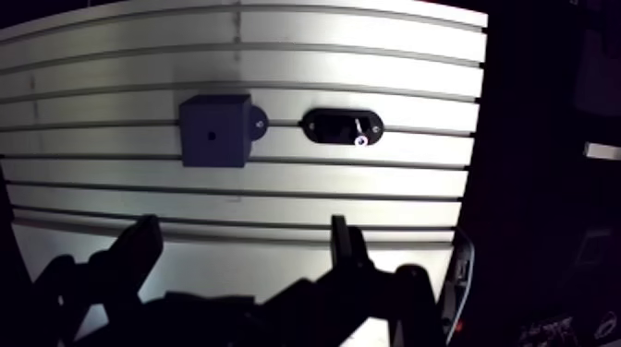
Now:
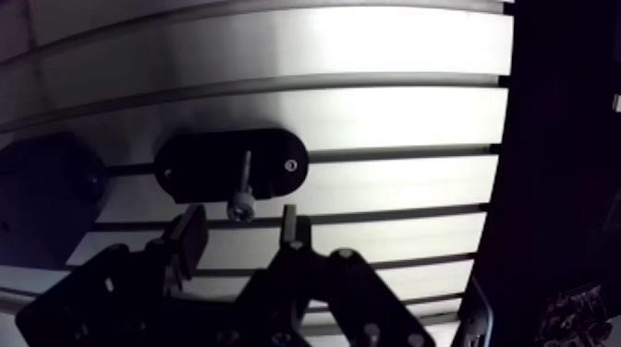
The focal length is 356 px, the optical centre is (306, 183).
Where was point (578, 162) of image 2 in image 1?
[551, 201]
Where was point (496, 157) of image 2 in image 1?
[473, 139]
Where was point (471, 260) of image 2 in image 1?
[459, 203]
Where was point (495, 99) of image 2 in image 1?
[472, 109]
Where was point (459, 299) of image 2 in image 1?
[452, 232]
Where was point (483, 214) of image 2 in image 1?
[466, 172]
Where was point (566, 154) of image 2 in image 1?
[540, 192]
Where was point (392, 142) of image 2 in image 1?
[422, 125]
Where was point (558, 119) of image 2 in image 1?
[534, 161]
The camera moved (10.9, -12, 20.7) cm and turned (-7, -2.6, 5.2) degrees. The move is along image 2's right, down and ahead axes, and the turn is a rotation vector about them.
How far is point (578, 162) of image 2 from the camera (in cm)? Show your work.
Match in image 1: (551, 201)
Lens distortion: too large to triangulate
Estimated depth ≈ 129.8 cm
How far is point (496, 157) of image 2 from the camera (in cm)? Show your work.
Match in image 1: (473, 139)
Lens distortion: too large to triangulate
Estimated depth ≈ 23.1 cm
